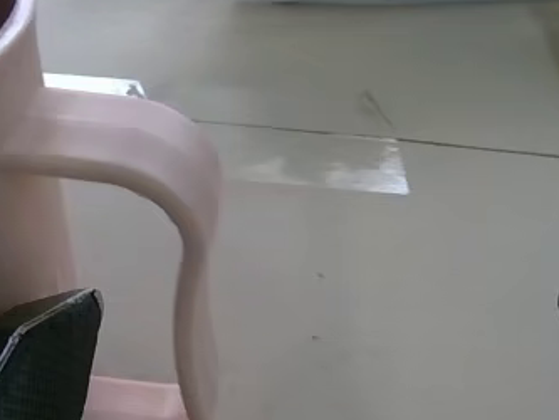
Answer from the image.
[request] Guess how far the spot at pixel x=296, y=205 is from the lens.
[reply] Maybe 20.3cm.
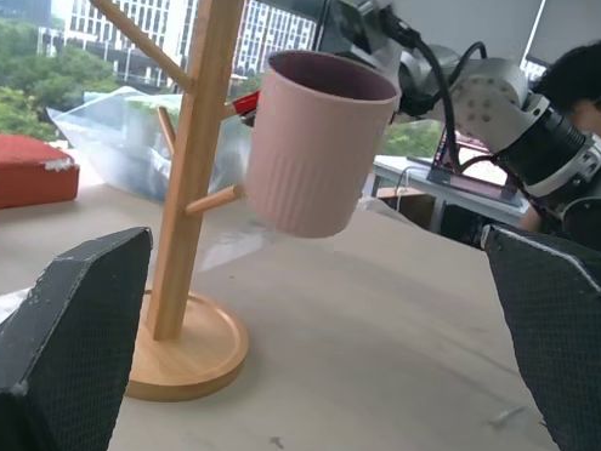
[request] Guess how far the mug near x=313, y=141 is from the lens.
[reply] Maybe 25.4cm.
